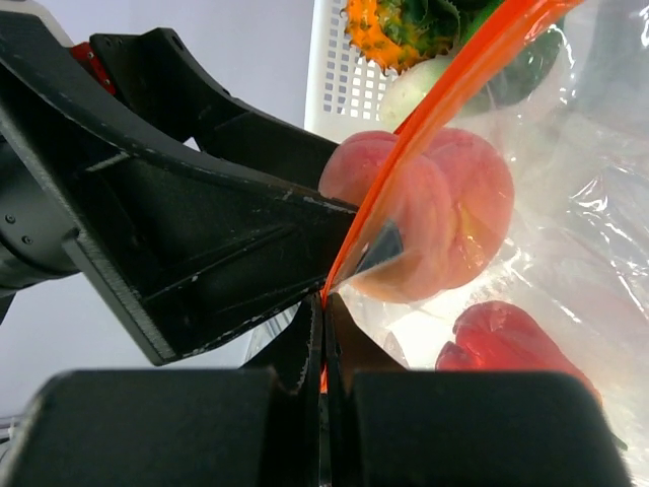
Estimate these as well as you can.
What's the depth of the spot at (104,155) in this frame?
The camera is 10.7 cm from the spot at (104,155).
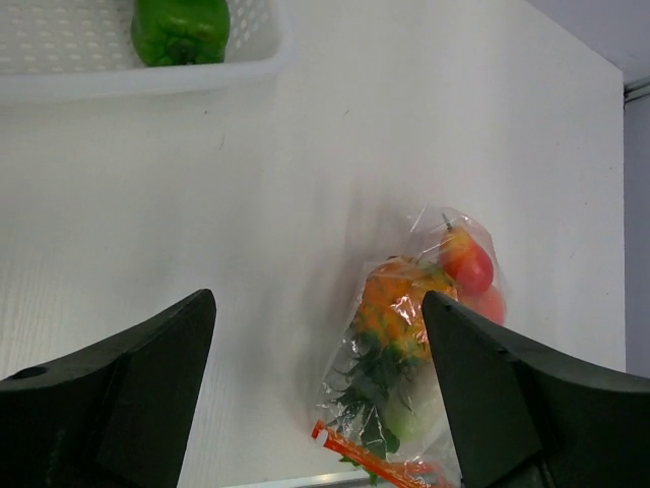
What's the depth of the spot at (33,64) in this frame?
The camera is 30.7 cm from the spot at (33,64).
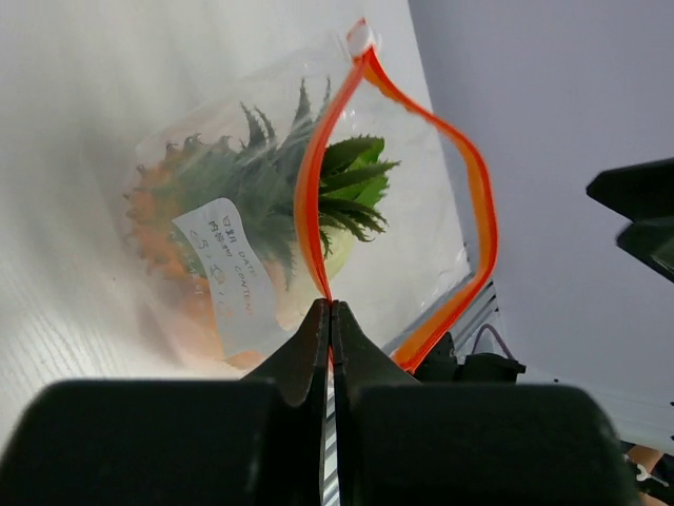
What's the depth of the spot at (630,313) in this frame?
The camera is 69.4 cm from the spot at (630,313).
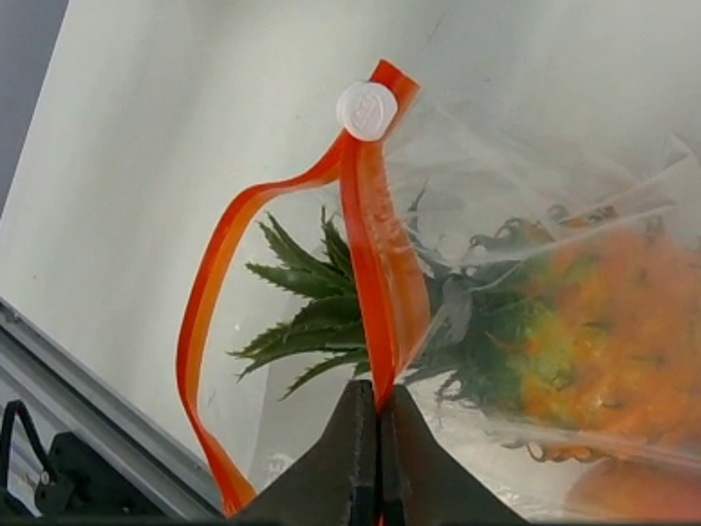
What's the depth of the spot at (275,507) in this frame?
The camera is 8.3 cm from the spot at (275,507).
